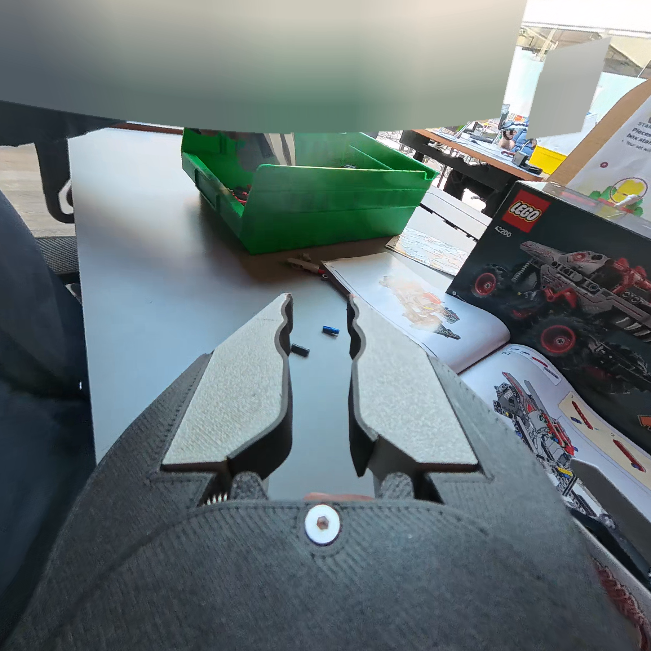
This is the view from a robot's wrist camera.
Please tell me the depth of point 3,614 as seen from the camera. About 12.1 cm.
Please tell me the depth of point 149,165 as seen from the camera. About 45.3 cm.
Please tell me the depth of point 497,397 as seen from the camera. About 24.4 cm.
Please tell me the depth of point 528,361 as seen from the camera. About 28.6 cm.
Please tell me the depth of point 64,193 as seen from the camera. About 77.4 cm.
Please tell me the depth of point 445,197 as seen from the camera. About 71.8 cm.
